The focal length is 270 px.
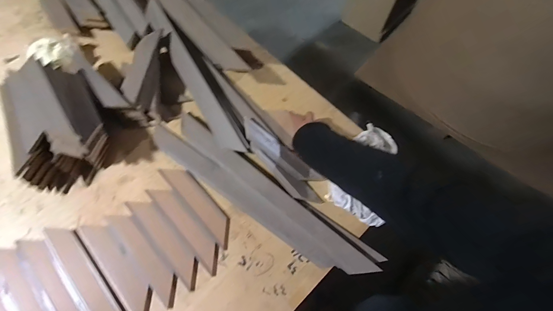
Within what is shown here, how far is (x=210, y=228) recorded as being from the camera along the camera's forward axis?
1.776 feet

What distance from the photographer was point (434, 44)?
4.442 feet

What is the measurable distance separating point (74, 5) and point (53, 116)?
0.435 metres

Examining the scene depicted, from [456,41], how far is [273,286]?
53.79 inches

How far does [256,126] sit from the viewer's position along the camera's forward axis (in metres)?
0.617

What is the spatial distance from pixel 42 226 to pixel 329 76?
57.92 inches

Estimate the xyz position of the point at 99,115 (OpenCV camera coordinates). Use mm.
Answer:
(-379, -85, 575)

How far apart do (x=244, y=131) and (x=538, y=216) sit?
5.630 feet

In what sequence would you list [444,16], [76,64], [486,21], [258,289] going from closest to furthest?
[258,289]
[76,64]
[486,21]
[444,16]

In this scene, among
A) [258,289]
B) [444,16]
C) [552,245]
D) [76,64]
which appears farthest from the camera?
[552,245]

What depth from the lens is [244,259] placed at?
52.6 cm

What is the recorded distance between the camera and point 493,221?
5.235 ft

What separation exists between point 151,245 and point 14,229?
275 millimetres

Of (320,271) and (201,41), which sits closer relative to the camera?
(320,271)

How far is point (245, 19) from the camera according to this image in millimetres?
2338

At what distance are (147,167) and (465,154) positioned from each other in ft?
5.189

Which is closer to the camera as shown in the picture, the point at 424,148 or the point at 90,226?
the point at 90,226

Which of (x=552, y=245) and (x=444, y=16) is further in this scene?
(x=552, y=245)

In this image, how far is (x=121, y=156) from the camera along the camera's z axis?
60.4 centimetres

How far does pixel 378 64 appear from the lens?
1.852 m

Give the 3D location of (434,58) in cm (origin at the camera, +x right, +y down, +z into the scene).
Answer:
(83.5, -51.3, 142.0)

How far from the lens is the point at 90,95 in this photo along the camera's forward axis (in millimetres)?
586

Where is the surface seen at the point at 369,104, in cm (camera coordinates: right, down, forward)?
(54.4, -29.8, 157.8)
